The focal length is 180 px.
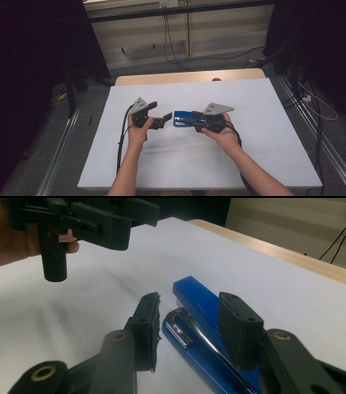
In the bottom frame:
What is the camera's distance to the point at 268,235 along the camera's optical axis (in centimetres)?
132.0

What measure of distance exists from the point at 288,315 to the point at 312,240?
1.255 m

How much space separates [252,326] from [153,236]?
1.292 ft

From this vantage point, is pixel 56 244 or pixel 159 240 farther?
pixel 159 240

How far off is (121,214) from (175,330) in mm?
151

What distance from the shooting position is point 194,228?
45.7 cm

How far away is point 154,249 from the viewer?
372 mm

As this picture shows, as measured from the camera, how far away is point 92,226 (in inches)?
4.53

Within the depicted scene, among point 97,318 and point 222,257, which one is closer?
point 97,318

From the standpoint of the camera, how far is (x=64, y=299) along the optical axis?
0.253 meters

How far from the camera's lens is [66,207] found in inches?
4.65

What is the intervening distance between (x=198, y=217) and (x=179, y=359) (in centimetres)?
104.0

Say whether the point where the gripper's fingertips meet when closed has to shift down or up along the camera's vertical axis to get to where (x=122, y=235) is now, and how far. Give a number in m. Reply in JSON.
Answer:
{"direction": "up", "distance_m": 0.048}

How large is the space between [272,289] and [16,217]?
28.2cm

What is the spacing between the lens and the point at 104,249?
0.379 m

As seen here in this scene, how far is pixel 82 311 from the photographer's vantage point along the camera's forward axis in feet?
0.758

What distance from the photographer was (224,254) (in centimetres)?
34.4

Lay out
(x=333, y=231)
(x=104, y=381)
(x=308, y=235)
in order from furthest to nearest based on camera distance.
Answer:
1. (x=308, y=235)
2. (x=333, y=231)
3. (x=104, y=381)

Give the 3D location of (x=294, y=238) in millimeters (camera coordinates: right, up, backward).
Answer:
(837, 387, -1204)

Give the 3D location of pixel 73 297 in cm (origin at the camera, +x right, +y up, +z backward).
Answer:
(-14.2, -0.3, -25.4)

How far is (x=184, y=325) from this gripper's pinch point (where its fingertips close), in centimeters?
7.2

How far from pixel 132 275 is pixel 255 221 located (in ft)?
4.487

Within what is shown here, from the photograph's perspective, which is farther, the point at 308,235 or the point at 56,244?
the point at 308,235

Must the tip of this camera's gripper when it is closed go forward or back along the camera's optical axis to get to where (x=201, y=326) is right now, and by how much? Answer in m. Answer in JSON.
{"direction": "forward", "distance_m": 0.044}

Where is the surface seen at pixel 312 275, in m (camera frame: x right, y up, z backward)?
(0.221, 0.031, -0.277)

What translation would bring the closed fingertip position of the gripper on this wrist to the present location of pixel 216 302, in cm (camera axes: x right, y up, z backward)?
(2.9, 0.0, -4.2)

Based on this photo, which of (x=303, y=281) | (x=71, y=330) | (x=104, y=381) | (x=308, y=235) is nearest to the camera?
(x=104, y=381)
